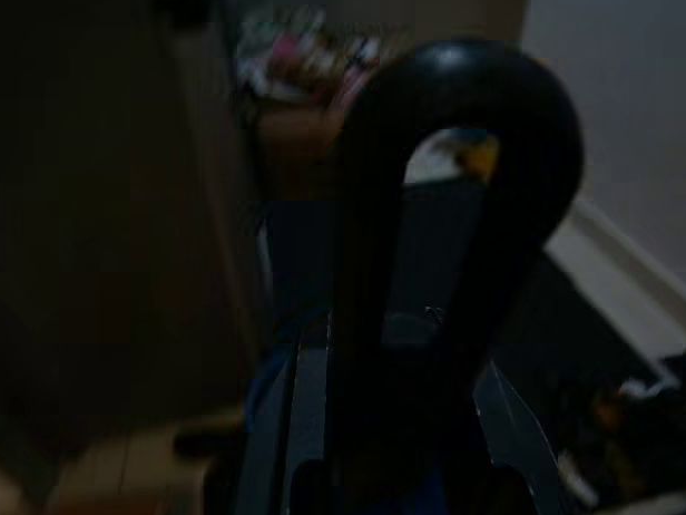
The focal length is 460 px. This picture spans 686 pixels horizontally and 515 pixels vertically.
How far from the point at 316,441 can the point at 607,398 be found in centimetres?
93.2

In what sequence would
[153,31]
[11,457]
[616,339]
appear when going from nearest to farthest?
[153,31]
[11,457]
[616,339]

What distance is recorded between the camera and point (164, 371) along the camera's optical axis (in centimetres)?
83.0

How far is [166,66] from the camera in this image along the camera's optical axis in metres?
0.50

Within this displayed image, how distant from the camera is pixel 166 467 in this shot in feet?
2.89

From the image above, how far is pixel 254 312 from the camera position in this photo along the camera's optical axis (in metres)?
0.87

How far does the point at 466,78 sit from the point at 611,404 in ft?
3.08

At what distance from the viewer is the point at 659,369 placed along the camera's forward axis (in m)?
0.97

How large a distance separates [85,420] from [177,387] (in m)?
0.19

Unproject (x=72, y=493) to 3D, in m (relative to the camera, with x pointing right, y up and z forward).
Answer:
(-0.507, -0.443, 0.857)

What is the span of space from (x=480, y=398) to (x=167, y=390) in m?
0.90

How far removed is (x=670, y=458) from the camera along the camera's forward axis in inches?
31.33

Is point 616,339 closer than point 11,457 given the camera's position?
No

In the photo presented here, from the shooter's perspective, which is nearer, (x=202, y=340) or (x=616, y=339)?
(x=202, y=340)

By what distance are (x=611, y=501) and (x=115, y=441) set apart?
37.20 inches

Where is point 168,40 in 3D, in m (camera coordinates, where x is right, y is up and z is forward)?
(-0.187, 0.232, 0.483)

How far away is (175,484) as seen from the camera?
858mm

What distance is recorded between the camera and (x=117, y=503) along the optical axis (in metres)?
0.74

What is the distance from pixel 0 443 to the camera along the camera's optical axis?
78.8cm

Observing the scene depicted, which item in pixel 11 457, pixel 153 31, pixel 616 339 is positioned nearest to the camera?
pixel 153 31

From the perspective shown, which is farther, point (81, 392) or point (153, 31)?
point (81, 392)

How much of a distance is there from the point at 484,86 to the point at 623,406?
960mm

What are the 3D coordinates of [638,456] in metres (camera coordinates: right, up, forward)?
(0.531, -0.357, 0.805)
